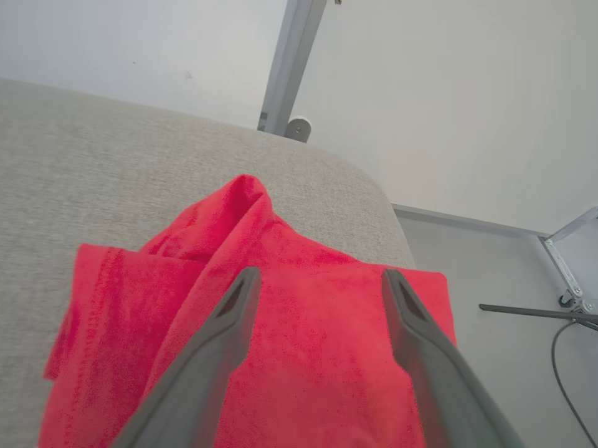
How far away from the viewer does the metal post at x=292, y=56 sit? (Unit: centimeters)
48.2 cm
Which is farther from the spot the photo was taken from, the surface at x=189, y=49 or the surface at x=159, y=345?
The surface at x=189, y=49
What is the distance between the camera and the surface at x=309, y=48? (Unit: centimeters)
48.0 cm
How far is the surface at x=113, y=257 from where the picture was taken? (Unit: centimeters)
16.7 cm
